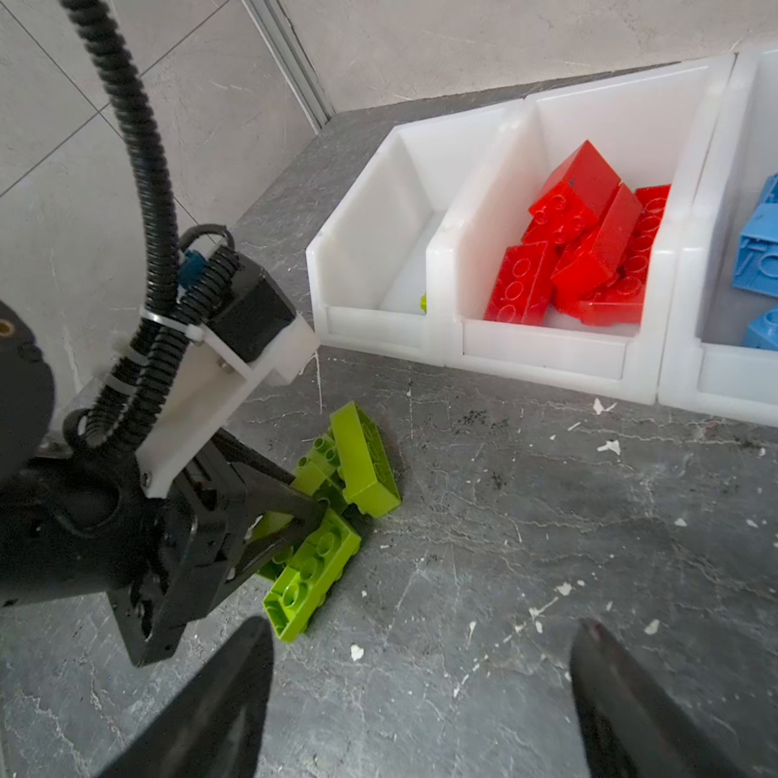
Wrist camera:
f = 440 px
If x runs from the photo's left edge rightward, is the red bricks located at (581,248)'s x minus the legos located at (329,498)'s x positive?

yes

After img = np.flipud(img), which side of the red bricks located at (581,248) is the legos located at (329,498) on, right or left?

left

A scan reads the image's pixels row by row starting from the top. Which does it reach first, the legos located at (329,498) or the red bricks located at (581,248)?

the red bricks

